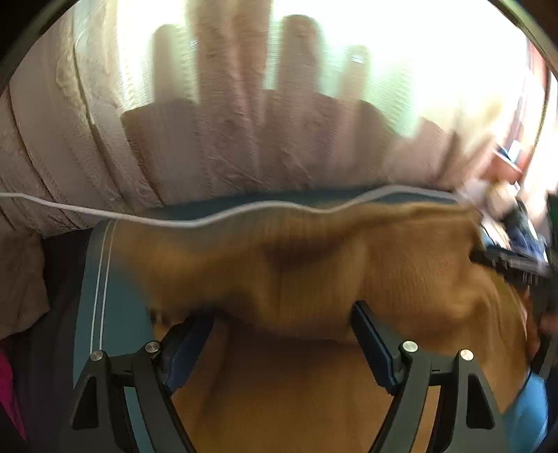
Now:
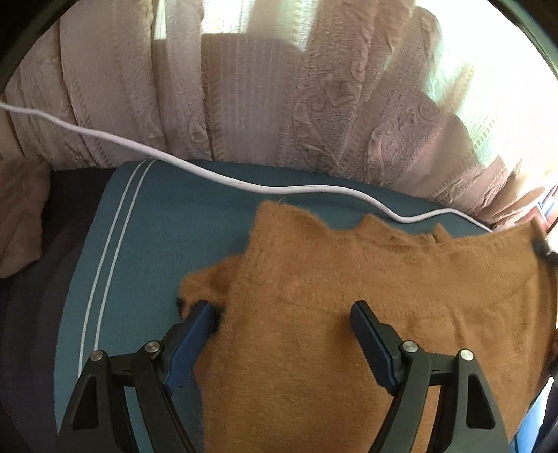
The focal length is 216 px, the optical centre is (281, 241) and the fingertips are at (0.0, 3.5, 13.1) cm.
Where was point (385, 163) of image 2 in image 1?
[307, 166]
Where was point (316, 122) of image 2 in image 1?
[227, 156]
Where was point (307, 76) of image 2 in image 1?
[205, 123]
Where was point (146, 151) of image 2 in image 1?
[108, 215]
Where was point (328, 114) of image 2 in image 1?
[232, 148]
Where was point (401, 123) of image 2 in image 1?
[306, 128]
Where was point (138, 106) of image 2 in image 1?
[95, 179]
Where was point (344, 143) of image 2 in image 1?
[255, 166]
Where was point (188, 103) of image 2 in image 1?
[128, 172]
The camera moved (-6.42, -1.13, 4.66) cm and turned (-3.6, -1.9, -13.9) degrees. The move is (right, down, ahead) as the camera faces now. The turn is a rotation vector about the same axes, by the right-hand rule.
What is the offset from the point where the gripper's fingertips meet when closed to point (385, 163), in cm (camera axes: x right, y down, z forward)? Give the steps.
In image 1: (307, 166)
Lens distortion: too large to triangulate
Estimated depth ~ 24.3 cm
Right of the camera ~ 13.6 cm
Down from the camera ~ -10.1 cm
Offset = (right, down, depth) - fingertips = (13.6, -10.1, 24.3) - (0.0, 3.5, 13.1) = (13.6, -13.6, 11.2) cm
Between the fingers? no
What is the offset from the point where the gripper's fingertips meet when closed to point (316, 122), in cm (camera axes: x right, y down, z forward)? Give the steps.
In image 1: (227, 156)
Lens distortion: too large to triangulate
Estimated depth ~ 19.4 cm
Right of the camera ~ 3.7 cm
Down from the camera ~ -12.1 cm
Offset = (right, down, depth) - fingertips = (3.7, -12.1, 19.4) - (0.0, 3.5, 13.1) = (3.7, -15.6, 6.3) cm
Between the fingers? no
